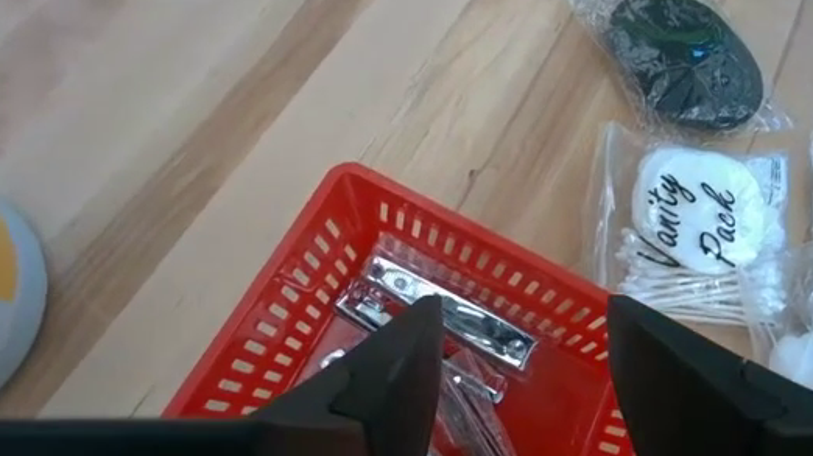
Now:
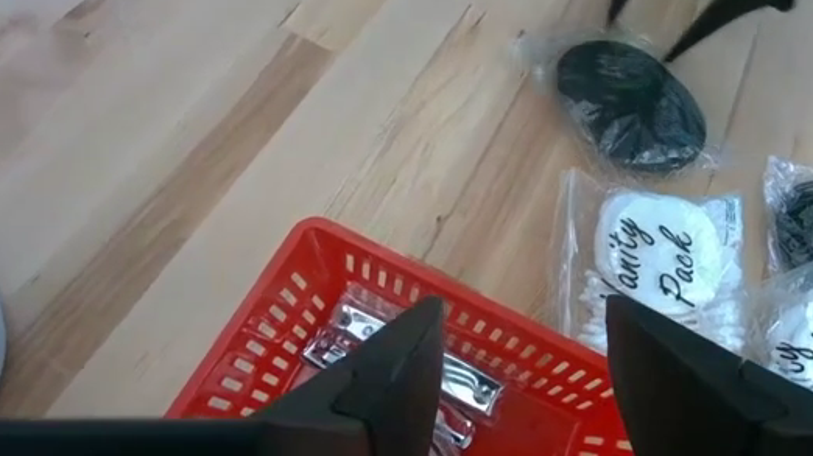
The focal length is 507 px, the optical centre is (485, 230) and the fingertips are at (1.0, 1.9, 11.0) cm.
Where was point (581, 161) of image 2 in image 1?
[621, 114]
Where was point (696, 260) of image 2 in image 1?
[739, 219]
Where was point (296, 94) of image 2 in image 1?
[326, 43]
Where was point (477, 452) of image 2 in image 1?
[510, 407]
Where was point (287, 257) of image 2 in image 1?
[321, 204]
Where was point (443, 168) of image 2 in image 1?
[477, 121]
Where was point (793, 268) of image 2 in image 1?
out of view
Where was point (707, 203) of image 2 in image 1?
[752, 161]
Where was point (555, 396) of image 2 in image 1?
[588, 353]
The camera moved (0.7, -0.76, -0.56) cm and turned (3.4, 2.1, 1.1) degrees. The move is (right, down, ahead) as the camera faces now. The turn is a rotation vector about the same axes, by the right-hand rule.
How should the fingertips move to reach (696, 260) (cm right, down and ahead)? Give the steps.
Same point in image 1: (739, 219)
Lens distortion: small
With the camera's turn undone = (739, 219) rotated by (-3.4, -2.1, -1.1) degrees = (716, 244)
Parallax in x = 716 - 696 = 20 px
Pixels from centre = 716 - 485 = 231 px
Depth = (focal length * move right - pixels from centre * move ahead) / parallax = (507 * 0.7 - 231 * (-0.56)) / 20 = (354.9 - (-129.36)) / 20 = 484.26 / 20 = 24.2 cm
Right of the camera = (x - centre x) * depth / focal length = (696 - 485) * 24.2 / 507 = 10.1 cm
Down from the camera = (y - centre y) * depth / focal length = (260 - 230) * 24.2 / 507 = 1.4 cm
Offset = (right, down, depth) - fingertips = (10.1, 1.4, 24.2) - (1.0, 1.9, 11.0) = (9.1, -0.5, 13.2) cm
If I closed now, would that point be between the fingertips? no
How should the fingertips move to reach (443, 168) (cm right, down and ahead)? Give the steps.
Same point in image 1: (477, 121)
Lens distortion: small
With the camera's turn undone = (477, 121) rotated by (-3.4, -2.1, -1.1) degrees = (457, 152)
Parallax in y = 152 - 168 = -16 px
Pixels from centre = 152 - 230 = -78 px
Depth = (focal length * move down - pixels from centre * move ahead) / parallax = (507 * (-0.76) - (-78) * (-0.56)) / (-16) = (-385.32 - 43.68) / (-16) = -429 / (-16) = 26.8 cm
Right of the camera = (x - centre x) * depth / focal length = (443 - 485) * 26.8 / 507 = -2.2 cm
Down from the camera = (y - centre y) * depth / focal length = (168 - 230) * 26.8 / 507 = -3.3 cm
Offset = (right, down, depth) - fingertips = (-2.2, -3.3, 26.8) - (1.0, 1.9, 11.0) = (-3.2, -5.2, 15.8) cm
If I closed now, would that point be between the fingertips? no
